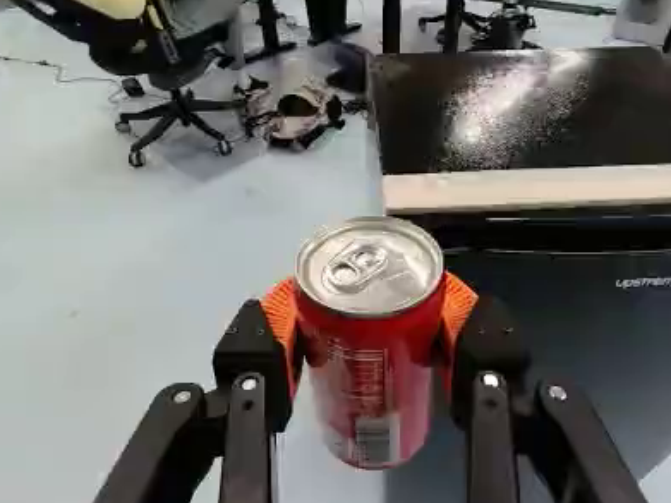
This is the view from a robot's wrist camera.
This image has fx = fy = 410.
In camera coordinates, the fridge at (x=630, y=342) has a depth of 16.1 inches.
The distance from the camera to the red drink can at (x=368, y=378) is 5.9 inches.
In the comparison between the bag at (x=299, y=114) and the spot at (x=230, y=266), the closer to the camera is the spot at (x=230, y=266).
The spot at (x=55, y=95) is at a depth of 103.6 inches.
The 3D distance between the fridge at (x=630, y=342) and the red drink can at (x=368, y=378) comes to 15.5 inches.
In camera coordinates, the spot at (x=239, y=409) has a depth of 4.9 inches.
The scene depth at the spot at (x=230, y=86) is 97.8 inches.
